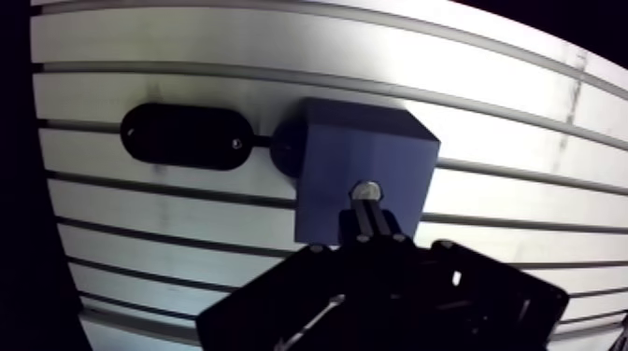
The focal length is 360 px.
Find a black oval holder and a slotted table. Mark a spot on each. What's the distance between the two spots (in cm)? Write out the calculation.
Black oval holder: at (182, 136), depth ≈ 24.7 cm
Slotted table: at (514, 201), depth ≈ 28.1 cm
Offset across the image ≈ 28.2 cm
Depth offset = 28.1 − 24.7 = 3.4 cm
Straight-line distance = √(offset across the image² + depth offset²) = √(28.2² + 3.4²) = 28.4 cm
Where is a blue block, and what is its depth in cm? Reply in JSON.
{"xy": [360, 149], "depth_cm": 19.0}
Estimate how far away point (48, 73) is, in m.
0.237
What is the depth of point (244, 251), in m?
0.308
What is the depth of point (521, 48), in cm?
22.6
